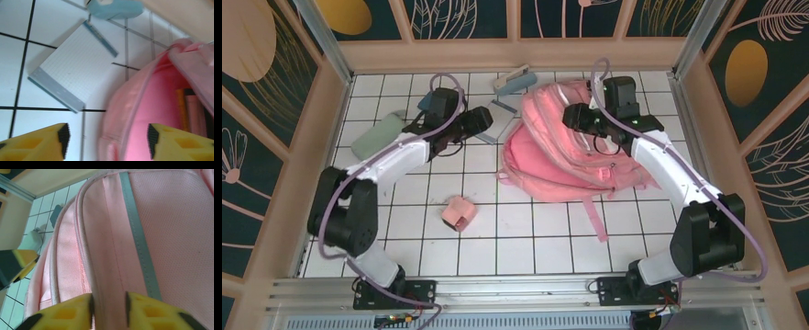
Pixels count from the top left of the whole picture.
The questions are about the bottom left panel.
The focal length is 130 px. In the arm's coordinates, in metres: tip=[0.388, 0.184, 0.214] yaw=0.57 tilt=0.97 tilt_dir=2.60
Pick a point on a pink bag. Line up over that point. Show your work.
Pink bag: pixel (173, 236)
Going straight down, the gripper lands at: (109, 299)
Gap right in the picture ≈ 0.045 m
Gap up in the picture ≈ 0.050 m
Picture right, in the arm's axes = (cos(yaw), sin(yaw)) = (cos(0.57), sin(0.57)) = (0.842, 0.540)
Picture up, in the arm's axes = (-sin(yaw), cos(yaw)) = (-0.540, 0.842)
Move = gap right × picture right + gap up × picture up = 0.045 × (0.842, 0.540) + 0.050 × (-0.540, 0.842) = (0.011, 0.066) m
Goal = tip + move = (0.388, 0.184) + (0.011, 0.066) = (0.399, 0.250) m
Length of the move = √(0.011² + 0.066²) = 0.067 m
Lined up before the move (within 0.02 m)? 0.067 ≥ 0.02, so no
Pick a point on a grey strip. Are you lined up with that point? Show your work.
Grey strip: pixel (137, 239)
Going straight down, the gripper lands at: (109, 299)
Gap right in the picture ≈ 0.019 m
Gap up in the picture ≈ 0.048 m
Picture right, in the arm's axes = (cos(yaw), sin(yaw)) = (cos(0.57), sin(0.57)) = (0.842, 0.540)
Picture up, in the arm's axes = (-sin(yaw), cos(yaw)) = (-0.540, 0.842)
Move = gap right × picture right + gap up × picture up = 0.019 × (0.842, 0.540) + 0.048 × (-0.540, 0.842) = (-0.010, 0.051) m
Goal = tip + move = (0.388, 0.184) + (-0.010, 0.051) = (0.378, 0.235) m
Length of the move = √((-0.010)² + 0.051²) = 0.052 m
Lined up (within 0.02 m)? 0.052 ≥ 0.02, so no
